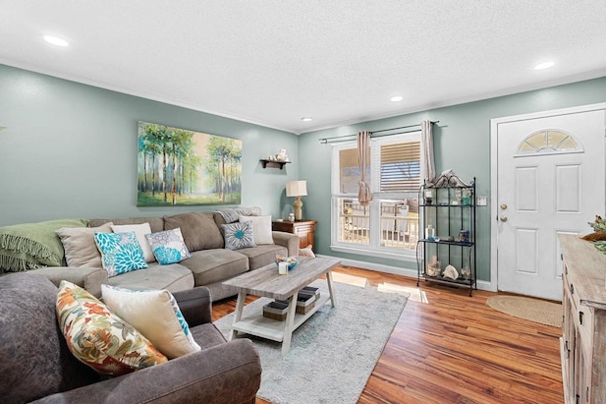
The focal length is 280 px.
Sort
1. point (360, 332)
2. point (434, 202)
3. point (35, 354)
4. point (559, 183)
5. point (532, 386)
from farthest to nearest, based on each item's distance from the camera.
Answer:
point (434, 202) → point (559, 183) → point (360, 332) → point (532, 386) → point (35, 354)

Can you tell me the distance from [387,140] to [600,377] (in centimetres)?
375

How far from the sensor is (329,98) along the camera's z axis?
357cm

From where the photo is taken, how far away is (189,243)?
10.9ft

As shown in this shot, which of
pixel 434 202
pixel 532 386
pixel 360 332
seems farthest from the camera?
pixel 434 202

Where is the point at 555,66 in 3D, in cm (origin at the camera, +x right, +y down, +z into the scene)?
(246, -132, 271)

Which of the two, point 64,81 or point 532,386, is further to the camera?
point 64,81

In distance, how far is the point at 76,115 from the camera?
2.86 meters

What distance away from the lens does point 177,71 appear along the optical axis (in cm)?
276

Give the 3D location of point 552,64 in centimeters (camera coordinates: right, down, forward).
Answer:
(238, -131, 266)

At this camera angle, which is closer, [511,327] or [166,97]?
[511,327]

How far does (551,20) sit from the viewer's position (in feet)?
6.43

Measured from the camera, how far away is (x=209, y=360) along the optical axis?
98 centimetres

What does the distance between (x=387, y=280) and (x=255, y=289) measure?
7.94 feet

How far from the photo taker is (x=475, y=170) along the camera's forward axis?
11.7 feet

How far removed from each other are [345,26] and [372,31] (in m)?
0.23

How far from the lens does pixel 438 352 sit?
2.15 metres

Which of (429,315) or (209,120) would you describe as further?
(209,120)

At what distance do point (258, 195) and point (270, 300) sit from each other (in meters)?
2.08

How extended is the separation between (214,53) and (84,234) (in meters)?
1.97

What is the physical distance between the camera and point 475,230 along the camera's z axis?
140 inches

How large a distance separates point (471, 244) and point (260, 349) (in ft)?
9.04

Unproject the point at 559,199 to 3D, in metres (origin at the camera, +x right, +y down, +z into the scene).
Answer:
(2.83, -0.03, 3.08)
